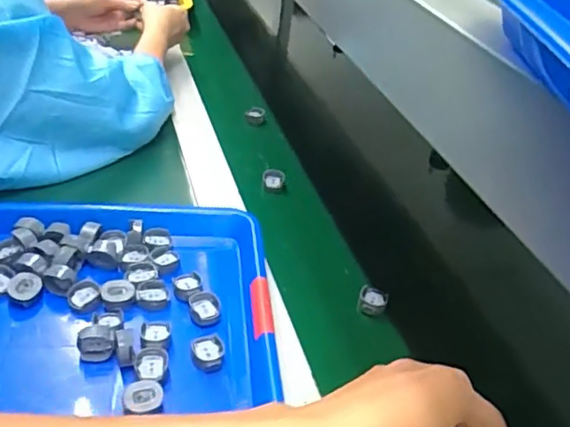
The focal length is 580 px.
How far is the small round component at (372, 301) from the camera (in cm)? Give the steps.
Edge pixels: (370, 286), (370, 317)
Real span ~ 2.9 cm
Span in pixels = 317 - 286 = 31 px
Distance = focal length * real span / span in pixels = 580 * 2.9 / 31 = 54.3 cm
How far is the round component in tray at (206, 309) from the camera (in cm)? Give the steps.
Edge pixels: (204, 291), (204, 327)
Real span ~ 3.1 cm
Span in pixels = 327 - 291 = 36 px
Distance = focal length * real span / span in pixels = 580 * 3.1 / 36 = 49.9 cm
